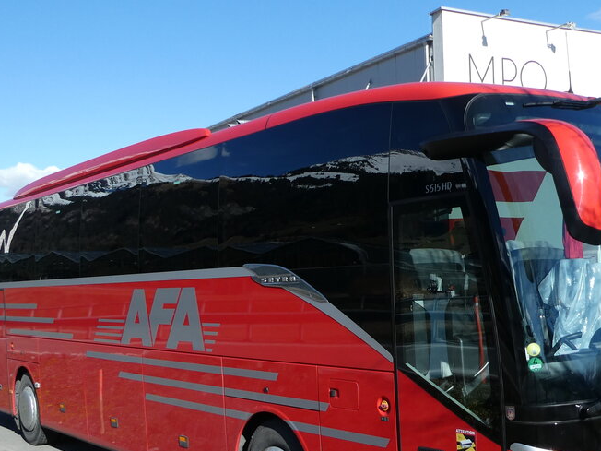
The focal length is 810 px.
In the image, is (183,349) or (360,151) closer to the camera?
(360,151)

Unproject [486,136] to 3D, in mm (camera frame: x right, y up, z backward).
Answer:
(1057, 503, -4565)

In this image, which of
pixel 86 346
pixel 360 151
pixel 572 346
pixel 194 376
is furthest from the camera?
pixel 86 346

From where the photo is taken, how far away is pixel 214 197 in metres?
7.58

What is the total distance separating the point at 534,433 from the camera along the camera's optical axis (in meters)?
4.41

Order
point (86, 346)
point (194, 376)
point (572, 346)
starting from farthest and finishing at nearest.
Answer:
point (86, 346) → point (194, 376) → point (572, 346)

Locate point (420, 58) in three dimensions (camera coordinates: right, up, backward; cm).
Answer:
(282, 388, -1898)

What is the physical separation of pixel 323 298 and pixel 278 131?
5.46 feet

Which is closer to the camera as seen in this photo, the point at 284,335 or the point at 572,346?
the point at 572,346

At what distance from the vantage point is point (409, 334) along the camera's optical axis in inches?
206

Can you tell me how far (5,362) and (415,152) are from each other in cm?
954

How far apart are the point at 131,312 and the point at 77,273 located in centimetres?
161

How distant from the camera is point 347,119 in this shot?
20.2 ft

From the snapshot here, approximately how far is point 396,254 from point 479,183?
2.83 ft

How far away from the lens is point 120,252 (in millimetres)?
9137

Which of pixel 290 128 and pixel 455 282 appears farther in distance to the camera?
pixel 290 128

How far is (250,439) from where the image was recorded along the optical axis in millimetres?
7031

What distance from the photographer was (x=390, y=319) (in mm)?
5396

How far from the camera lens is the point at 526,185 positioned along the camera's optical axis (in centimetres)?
482

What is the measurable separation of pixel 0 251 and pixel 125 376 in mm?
5027

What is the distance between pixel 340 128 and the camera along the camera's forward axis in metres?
6.19

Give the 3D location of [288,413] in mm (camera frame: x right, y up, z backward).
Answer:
(-92, -1501, -6376)

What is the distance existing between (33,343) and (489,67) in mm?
12561
